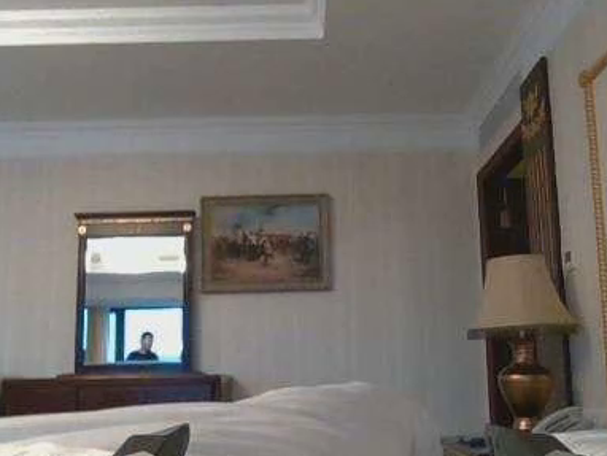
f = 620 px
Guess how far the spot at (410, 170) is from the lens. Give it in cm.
It's 394.7 cm away.
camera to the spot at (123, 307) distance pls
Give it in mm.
Approximately 3714 mm.
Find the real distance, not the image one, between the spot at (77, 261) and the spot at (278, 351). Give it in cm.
~135.0 cm
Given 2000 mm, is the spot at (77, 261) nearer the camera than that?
No
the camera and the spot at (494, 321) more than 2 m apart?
Yes
